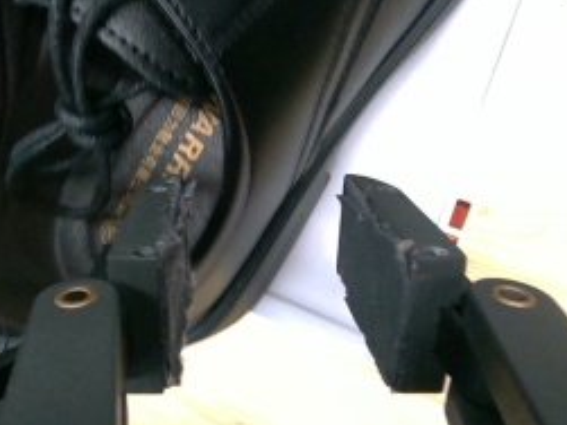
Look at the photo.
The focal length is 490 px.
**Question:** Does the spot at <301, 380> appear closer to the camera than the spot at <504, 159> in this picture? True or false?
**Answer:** false

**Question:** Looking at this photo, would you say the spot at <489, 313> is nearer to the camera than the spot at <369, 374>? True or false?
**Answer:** true

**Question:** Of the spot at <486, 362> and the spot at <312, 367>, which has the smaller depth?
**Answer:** the spot at <486, 362>

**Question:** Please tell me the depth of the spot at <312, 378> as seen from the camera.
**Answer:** 377 millimetres

